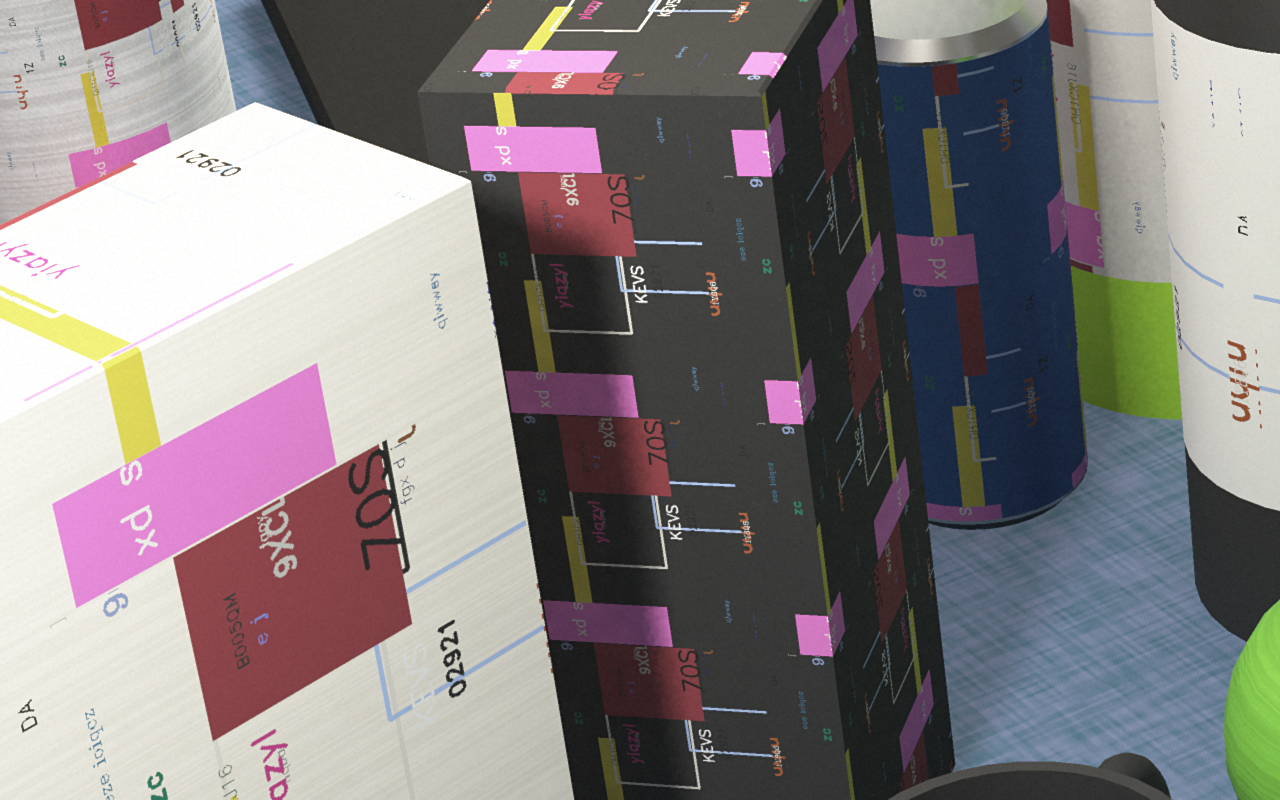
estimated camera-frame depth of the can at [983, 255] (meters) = 0.962
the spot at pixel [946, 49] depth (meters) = 0.938
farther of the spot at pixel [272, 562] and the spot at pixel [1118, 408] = spot at pixel [1118, 408]
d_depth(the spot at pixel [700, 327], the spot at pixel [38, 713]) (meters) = 0.114
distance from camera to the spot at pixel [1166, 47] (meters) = 0.887
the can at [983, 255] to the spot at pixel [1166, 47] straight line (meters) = 0.094
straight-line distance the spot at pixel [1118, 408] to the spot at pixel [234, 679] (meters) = 0.400
